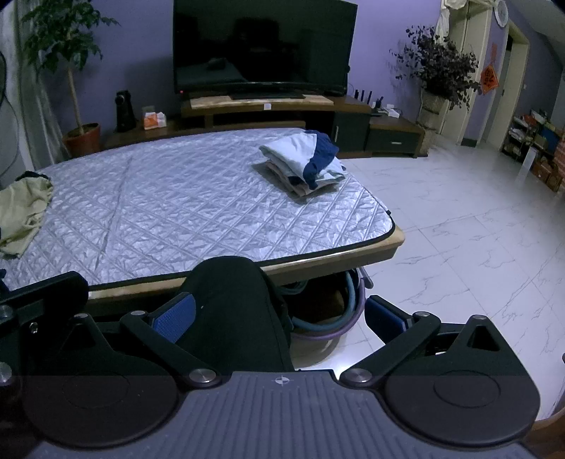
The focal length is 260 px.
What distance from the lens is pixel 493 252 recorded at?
1233 mm

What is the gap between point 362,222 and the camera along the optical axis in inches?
23.72

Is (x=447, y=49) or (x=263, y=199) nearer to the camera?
(x=263, y=199)

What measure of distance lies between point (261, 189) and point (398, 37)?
2133mm

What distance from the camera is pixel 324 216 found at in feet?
1.99

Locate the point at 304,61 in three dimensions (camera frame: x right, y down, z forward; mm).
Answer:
(139, -1098, 1418)

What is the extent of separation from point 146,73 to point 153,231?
145.8 cm

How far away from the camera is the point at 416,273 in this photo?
1.07 m

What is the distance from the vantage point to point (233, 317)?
23.2 centimetres

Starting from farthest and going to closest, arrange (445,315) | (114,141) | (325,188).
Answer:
(114,141), (445,315), (325,188)

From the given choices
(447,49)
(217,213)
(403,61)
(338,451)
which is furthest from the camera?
(403,61)

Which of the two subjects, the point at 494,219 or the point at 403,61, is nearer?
the point at 494,219

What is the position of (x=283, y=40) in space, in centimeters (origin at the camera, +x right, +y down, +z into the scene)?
(0.2, -116.4, 127.1)

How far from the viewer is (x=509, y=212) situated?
164.2 centimetres

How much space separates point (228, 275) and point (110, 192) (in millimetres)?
555

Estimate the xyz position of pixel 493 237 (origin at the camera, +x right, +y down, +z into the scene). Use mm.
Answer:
(1401, 24, 1341)

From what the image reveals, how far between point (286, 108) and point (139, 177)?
1.05 metres

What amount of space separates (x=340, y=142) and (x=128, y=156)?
1.37 meters

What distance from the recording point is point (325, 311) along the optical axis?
76.1 centimetres

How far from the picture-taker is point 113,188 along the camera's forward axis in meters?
0.64

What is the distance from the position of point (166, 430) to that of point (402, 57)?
2600 mm

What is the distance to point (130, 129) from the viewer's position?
1.35 metres

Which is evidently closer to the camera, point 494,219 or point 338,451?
point 338,451
